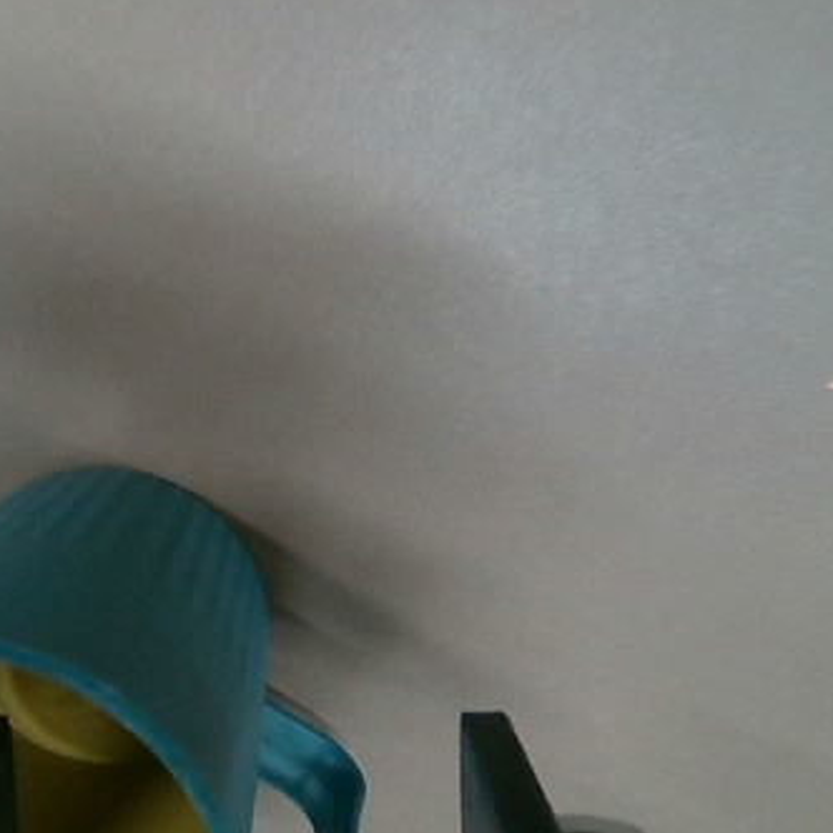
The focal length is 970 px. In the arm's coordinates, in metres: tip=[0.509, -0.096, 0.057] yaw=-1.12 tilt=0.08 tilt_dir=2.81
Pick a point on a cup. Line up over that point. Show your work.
Cup: at (68, 753)
Spot straight below the gripper: (235, 748)
Error right in the image: about -0.045 m
Error up in the image: about -0.031 m
Image right, in the arm's axes = (cos(yaw), sin(yaw)) = (cos(-1.12), sin(-1.12)) = (0.436, -0.900)
Image up, in the arm's axes = (-sin(yaw), cos(yaw)) = (0.900, 0.436)
Move = error right * image right + error up * image up = -0.045 * (0.436, -0.900) + (-0.031) * (0.900, 0.436) = (-0.048, 0.027) m
Goal = tip + move = (0.509, -0.096) + (-0.048, 0.027) = (0.461, -0.069) m
Length of the move = sqrt((-0.048)^2 + 0.027^2) = 0.055 m
Lined up before the move (within 0.02 m)? 0.055 >= 0.02, so no
